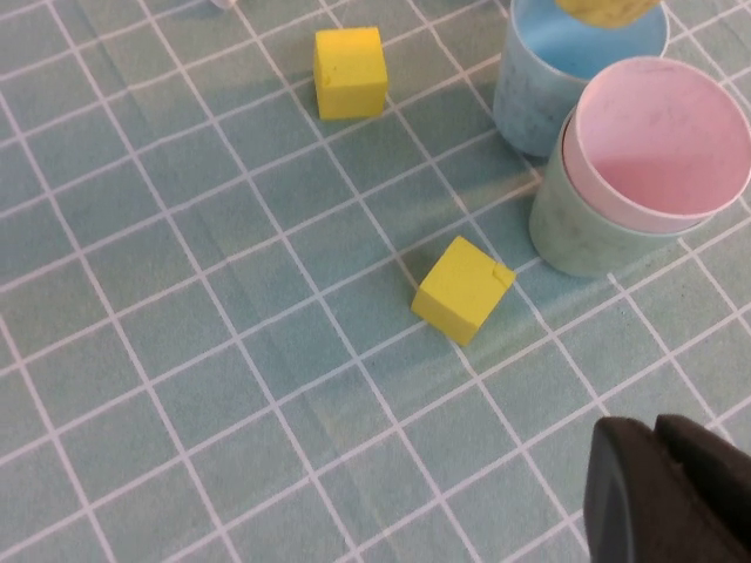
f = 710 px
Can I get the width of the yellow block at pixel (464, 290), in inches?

Probably around 1.4 inches.

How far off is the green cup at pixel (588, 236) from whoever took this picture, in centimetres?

The depth is 32.5 centimetres.

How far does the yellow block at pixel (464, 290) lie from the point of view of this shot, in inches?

Looks like 13.4 inches.

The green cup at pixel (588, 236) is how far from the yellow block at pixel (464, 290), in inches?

Somewhere around 2.4 inches.

